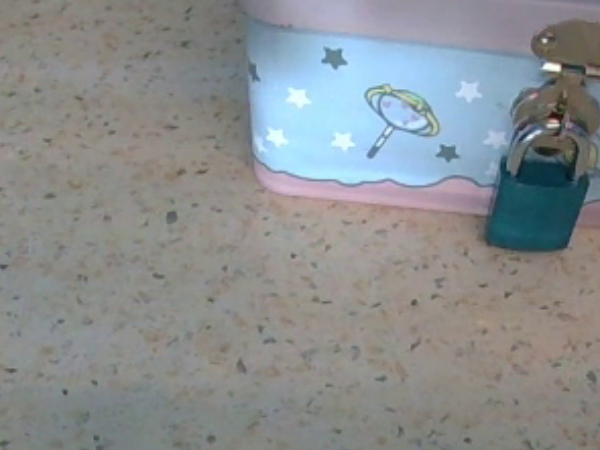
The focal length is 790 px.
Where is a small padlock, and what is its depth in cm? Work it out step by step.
Location: (537, 202)
Edges: (500, 176), (585, 195)
Apparent size = √((585 - 500)² + (195 - 176)²) = 87 px
Physical size ≈ 2.4 cm
Depth = focal length · physical size / apparent size = 790 · 2.4 / 87 = 21.8 cm
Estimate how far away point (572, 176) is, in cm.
21.3
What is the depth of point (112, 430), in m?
0.189
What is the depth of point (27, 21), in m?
0.302
